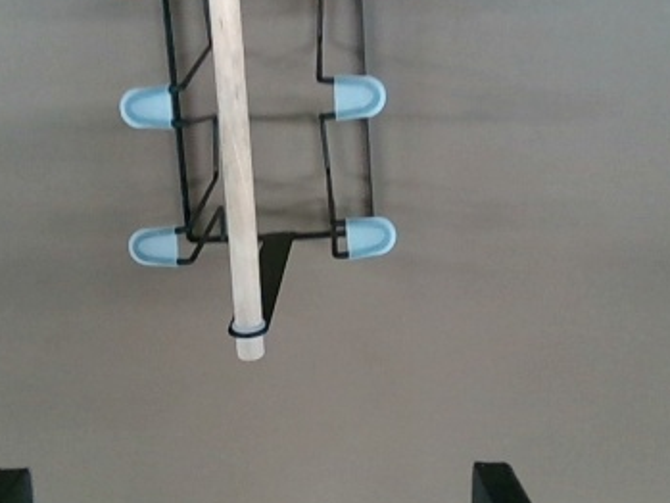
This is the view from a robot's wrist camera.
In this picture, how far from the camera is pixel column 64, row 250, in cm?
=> Looks like 53.6 cm.
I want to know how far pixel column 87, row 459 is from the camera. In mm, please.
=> Somewhere near 590 mm.
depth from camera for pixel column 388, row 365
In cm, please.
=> Depth: 55.9 cm.
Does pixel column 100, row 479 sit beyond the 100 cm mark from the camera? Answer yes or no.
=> No
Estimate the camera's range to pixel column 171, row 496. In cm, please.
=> Roughly 59.9 cm from the viewpoint.
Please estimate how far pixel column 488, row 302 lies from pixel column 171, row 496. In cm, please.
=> It comes to 29.2 cm.
